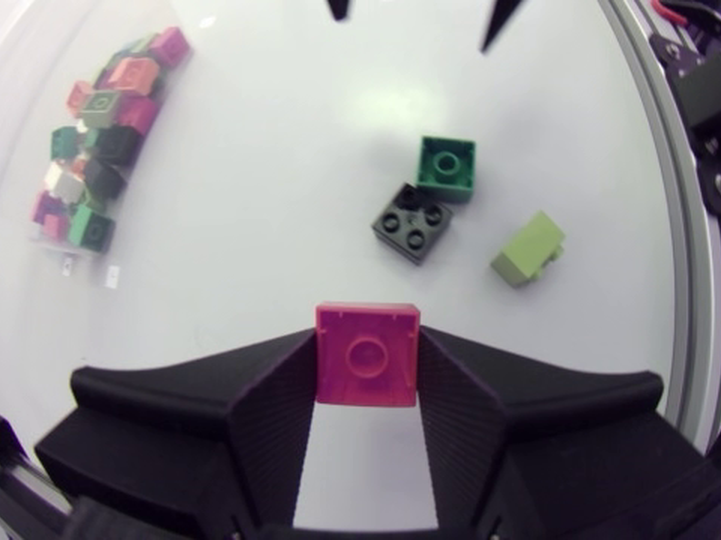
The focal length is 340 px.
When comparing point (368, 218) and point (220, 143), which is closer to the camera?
point (368, 218)

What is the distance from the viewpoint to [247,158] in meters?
0.22

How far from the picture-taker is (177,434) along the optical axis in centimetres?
3.7

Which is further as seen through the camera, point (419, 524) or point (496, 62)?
point (496, 62)

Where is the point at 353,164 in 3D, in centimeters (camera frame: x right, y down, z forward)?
(-0.4, -6.6, 20.7)

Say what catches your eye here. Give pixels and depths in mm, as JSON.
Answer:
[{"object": "red brick", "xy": [368, 356], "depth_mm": 101}]

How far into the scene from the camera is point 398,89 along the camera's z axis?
0.21 m

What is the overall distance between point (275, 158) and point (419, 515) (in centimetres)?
24.6

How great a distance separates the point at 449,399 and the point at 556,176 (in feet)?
0.58

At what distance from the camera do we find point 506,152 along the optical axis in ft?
0.63

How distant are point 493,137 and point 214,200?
0.635 ft

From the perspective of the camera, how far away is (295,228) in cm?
20.5

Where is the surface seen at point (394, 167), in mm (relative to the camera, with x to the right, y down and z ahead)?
(21, -63, 202)

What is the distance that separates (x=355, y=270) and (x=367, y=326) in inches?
3.71

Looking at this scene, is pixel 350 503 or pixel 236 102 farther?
pixel 236 102

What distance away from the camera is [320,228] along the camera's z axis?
20.2 centimetres

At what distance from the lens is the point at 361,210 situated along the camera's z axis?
200mm

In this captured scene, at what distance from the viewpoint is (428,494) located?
163mm
